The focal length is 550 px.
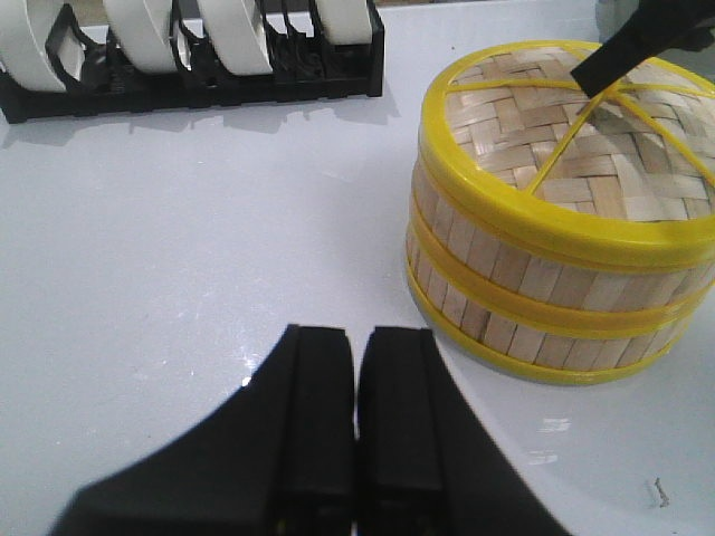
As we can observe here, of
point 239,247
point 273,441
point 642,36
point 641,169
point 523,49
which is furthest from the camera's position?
point 239,247

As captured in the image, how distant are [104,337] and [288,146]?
26.1 centimetres

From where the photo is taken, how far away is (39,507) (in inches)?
12.39

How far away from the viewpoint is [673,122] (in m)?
0.322

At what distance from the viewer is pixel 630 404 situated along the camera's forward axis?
1.204 ft

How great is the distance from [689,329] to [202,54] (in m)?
0.554

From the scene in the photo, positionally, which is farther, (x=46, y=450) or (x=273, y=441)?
(x=46, y=450)

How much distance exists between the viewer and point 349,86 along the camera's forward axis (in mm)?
616

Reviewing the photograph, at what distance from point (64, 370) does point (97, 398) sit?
0.035m

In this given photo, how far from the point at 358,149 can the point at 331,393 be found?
48.6 centimetres

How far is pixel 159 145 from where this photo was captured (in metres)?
0.556

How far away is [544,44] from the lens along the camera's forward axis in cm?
41.2

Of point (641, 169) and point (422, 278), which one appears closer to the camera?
point (641, 169)

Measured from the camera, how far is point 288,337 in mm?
104

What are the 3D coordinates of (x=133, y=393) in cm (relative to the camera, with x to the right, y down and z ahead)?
(-14.9, 9.9, 36.4)

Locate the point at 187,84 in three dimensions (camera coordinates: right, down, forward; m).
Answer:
(-0.182, -0.169, 0.584)

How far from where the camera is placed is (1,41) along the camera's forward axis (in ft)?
1.713

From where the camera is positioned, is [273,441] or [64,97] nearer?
[273,441]

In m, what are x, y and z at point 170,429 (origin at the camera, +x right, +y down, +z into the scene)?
(-0.119, 0.117, 0.348)

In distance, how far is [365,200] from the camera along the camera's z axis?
0.506 metres

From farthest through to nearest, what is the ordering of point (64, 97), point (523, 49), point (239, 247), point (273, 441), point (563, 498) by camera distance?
point (64, 97)
point (239, 247)
point (523, 49)
point (563, 498)
point (273, 441)

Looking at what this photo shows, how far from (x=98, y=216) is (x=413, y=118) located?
331 millimetres

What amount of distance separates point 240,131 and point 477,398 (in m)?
0.366
